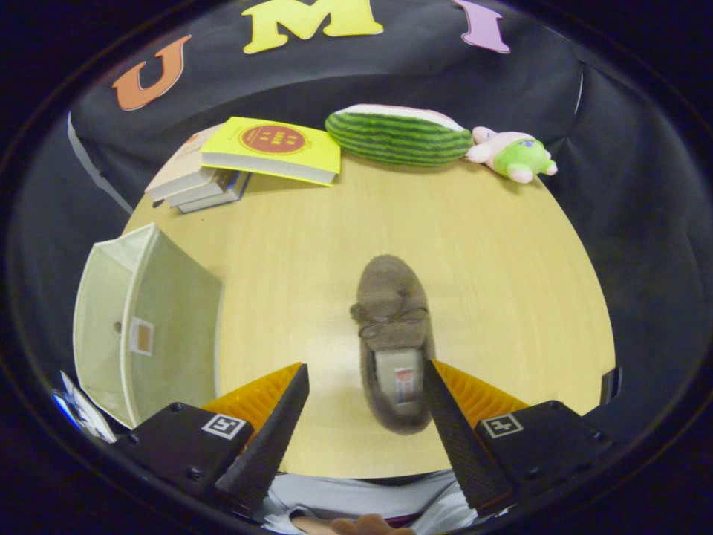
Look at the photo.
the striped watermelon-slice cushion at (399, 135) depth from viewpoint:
376 mm
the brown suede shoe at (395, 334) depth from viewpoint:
217 mm
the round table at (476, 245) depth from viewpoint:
363 mm
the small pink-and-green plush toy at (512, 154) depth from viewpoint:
367 mm
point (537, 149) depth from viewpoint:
336 mm
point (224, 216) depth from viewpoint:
435 mm
